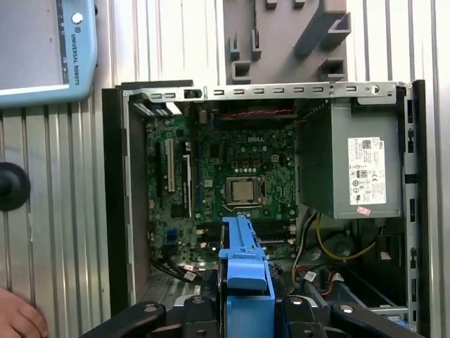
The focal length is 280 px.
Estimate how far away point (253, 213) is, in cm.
46.2
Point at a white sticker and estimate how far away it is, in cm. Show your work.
Location: (366, 151)
Edges: (365, 137), (368, 204)
Span in pixels = sqrt((368 - 365)^2 + (204 - 137)^2) = 67 px
Physical span ≈ 7.8 cm
Depth = focal length * physical span / span in pixels = 280 * 7.8 / 67 = 32.6 cm
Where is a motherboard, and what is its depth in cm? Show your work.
Location: (211, 172)
Edges: (148, 187), (294, 184)
Span in pixels = sqrt((294 - 148)^2 + (187 - 184)^2) = 146 px
Physical span ≈ 24.1 cm
Depth = focal length * physical span / span in pixels = 280 * 24.1 / 146 = 46.2 cm
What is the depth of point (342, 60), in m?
0.433
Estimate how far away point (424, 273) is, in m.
0.310
